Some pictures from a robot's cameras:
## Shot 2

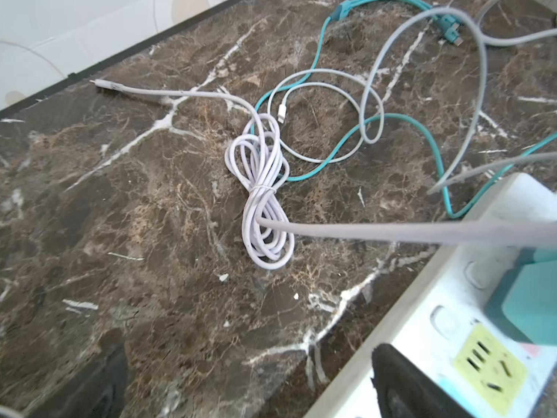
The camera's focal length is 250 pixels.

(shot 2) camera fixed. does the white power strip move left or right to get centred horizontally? left
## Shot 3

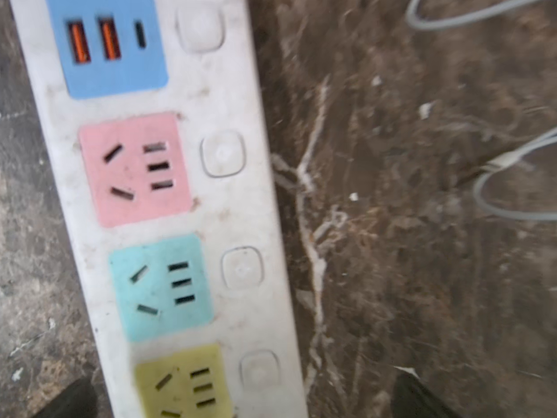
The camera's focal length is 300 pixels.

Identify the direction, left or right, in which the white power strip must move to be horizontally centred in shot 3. right
